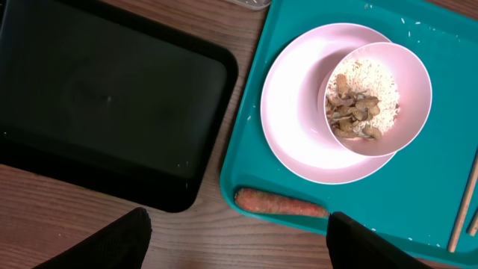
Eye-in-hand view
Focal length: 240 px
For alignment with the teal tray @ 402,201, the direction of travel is right.
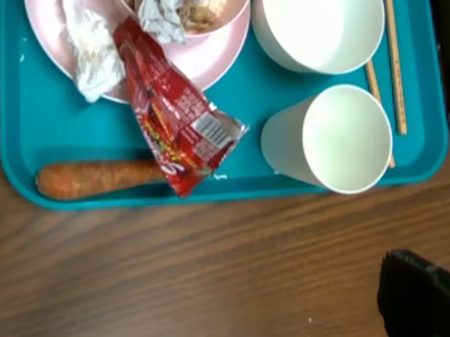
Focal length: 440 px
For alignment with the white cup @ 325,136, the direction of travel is right.
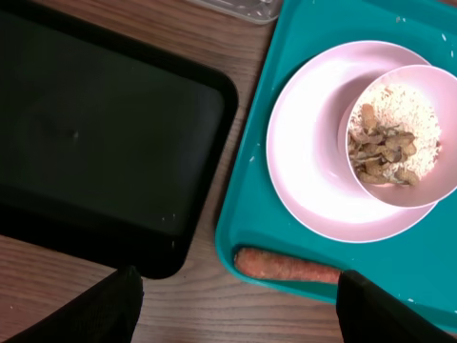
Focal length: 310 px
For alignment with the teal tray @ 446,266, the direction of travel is right.
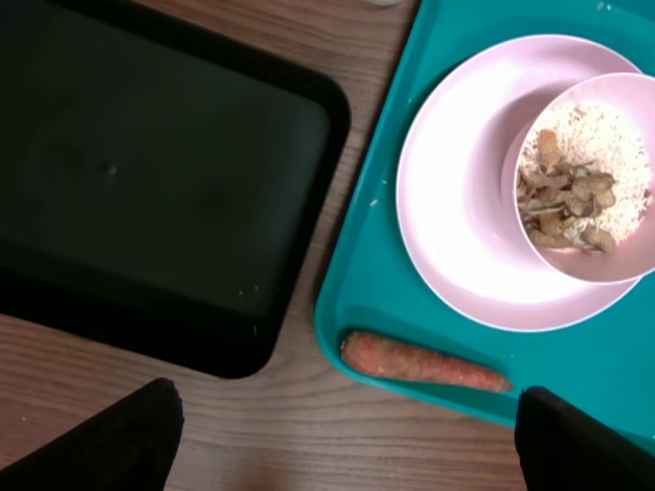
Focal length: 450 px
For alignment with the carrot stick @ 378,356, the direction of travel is right.
